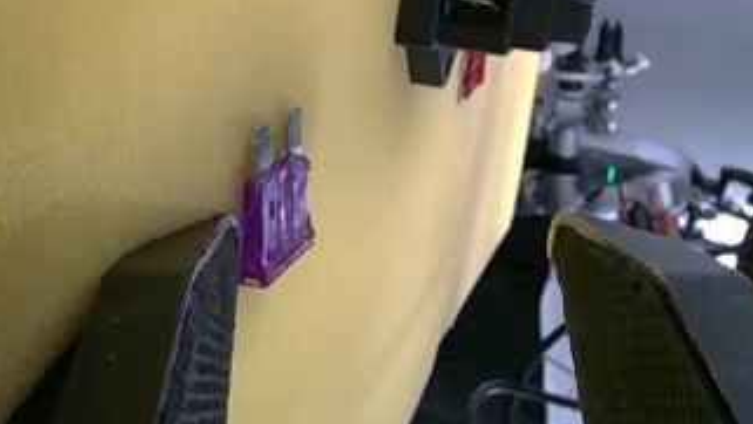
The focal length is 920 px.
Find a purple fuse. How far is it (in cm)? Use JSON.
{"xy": [277, 214], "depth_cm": 12.3}
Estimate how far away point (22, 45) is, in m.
0.069
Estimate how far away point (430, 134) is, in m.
0.239
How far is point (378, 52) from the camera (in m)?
0.173
